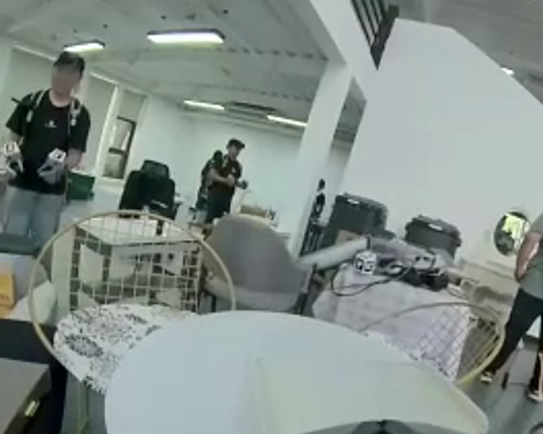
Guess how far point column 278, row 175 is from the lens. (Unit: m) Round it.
6.2
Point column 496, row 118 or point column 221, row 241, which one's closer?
point column 221, row 241
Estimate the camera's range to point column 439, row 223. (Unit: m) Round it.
2.9
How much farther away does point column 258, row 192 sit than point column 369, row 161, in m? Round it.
2.5
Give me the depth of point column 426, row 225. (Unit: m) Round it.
2.8
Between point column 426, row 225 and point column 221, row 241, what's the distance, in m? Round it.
2.3
